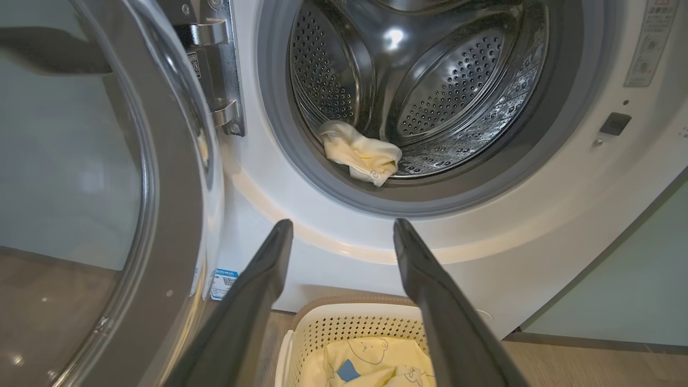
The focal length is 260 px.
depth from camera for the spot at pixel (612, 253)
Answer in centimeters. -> Around 33.6 cm.
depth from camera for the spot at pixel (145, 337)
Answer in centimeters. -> Around 21.6 cm.
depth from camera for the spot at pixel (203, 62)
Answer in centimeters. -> Around 22.1 cm.
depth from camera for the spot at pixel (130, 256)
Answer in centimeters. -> Around 19.7 cm.
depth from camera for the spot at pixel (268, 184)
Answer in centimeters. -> Around 33.8 cm.
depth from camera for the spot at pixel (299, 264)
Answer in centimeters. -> Around 41.7 cm.
